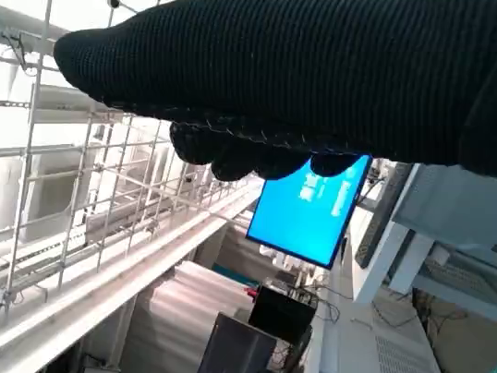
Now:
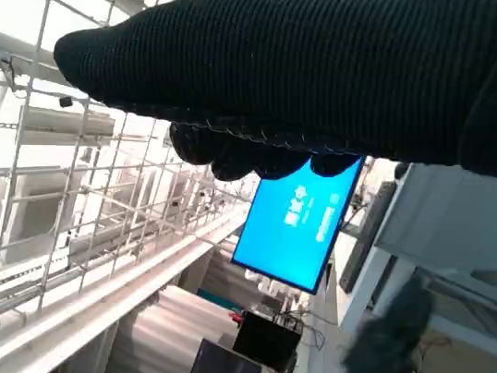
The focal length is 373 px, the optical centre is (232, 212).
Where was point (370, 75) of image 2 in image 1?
on the gripper
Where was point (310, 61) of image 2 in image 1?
on the gripper
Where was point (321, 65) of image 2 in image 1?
on the gripper
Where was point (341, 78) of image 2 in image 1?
on the gripper
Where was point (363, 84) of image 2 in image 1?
on the gripper
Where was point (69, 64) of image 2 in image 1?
on the gripper
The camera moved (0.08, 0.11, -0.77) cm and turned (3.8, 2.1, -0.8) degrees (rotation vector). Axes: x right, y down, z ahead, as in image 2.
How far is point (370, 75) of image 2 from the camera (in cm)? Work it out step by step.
Match in image 1: it moves with the camera, so can't triangulate
Depth by eye ~ 5.3 cm
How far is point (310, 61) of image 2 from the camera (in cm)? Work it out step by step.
Match in image 1: it moves with the camera, so can't triangulate
Depth by eye ~ 5.5 cm
